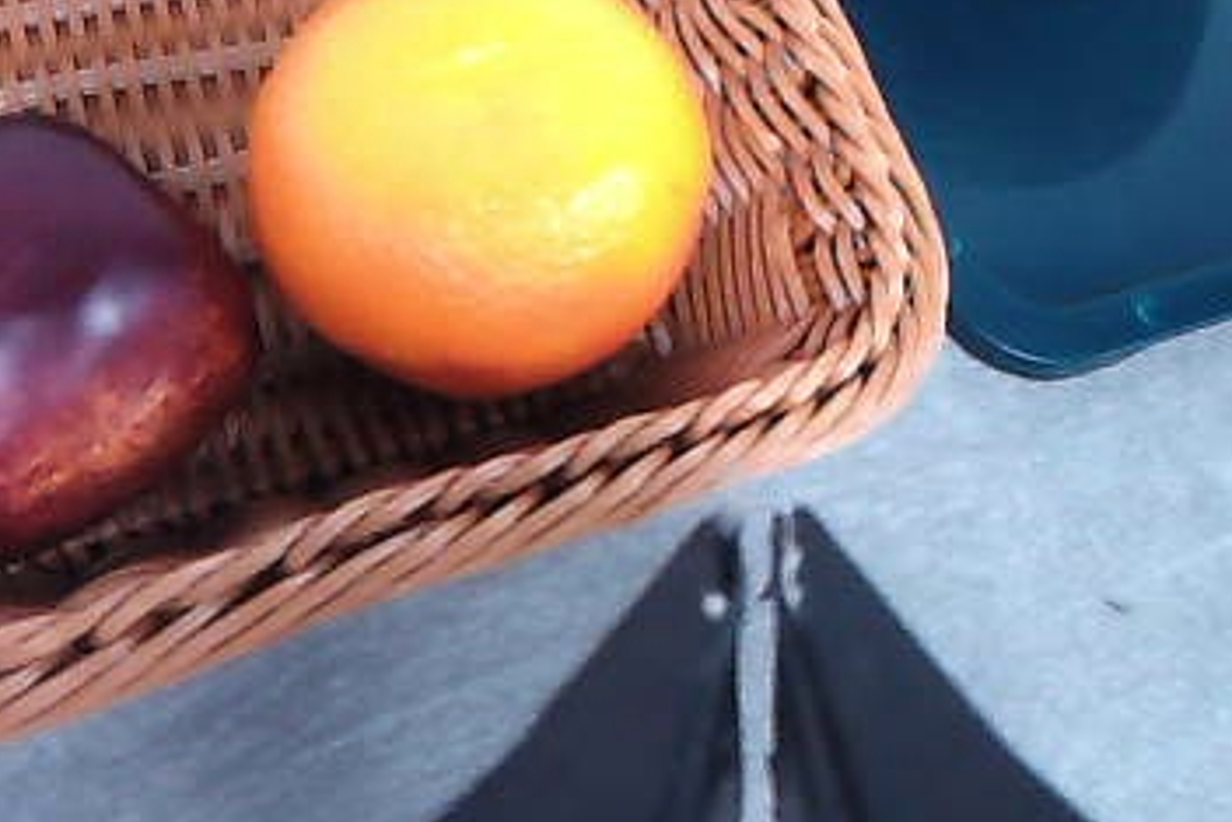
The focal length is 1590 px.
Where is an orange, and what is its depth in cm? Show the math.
Position in the image: (484, 148)
Endpoints: (250, 173), (708, 173)
Span in pixels = 708 - 250 = 458 px
Physical span ~ 7.3 cm
Depth = focal length * physical span / span in pixels = 1590 * 7.3 / 458 = 25.3 cm
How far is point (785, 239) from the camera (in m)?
0.28
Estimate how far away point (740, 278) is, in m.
0.28
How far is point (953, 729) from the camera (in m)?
0.09
